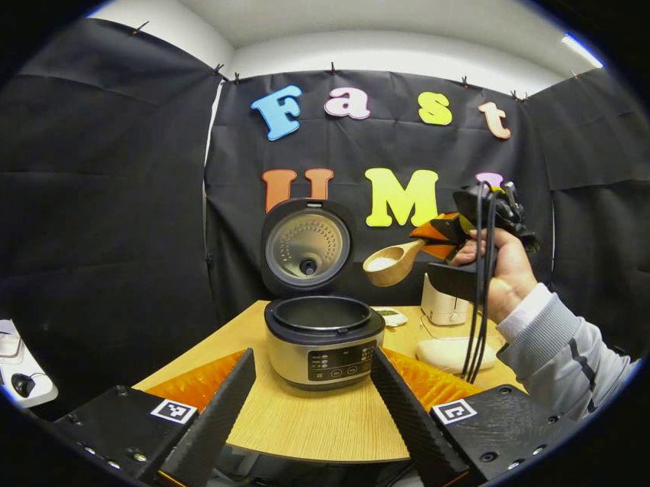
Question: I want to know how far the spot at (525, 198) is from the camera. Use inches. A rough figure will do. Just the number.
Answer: 33

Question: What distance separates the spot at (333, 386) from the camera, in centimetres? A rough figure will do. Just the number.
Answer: 35

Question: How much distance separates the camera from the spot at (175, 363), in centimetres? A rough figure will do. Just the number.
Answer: 38

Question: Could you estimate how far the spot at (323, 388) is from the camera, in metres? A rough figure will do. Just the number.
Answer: 0.35

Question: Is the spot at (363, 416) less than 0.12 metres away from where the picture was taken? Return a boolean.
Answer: False

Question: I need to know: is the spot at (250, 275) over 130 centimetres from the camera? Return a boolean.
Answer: False

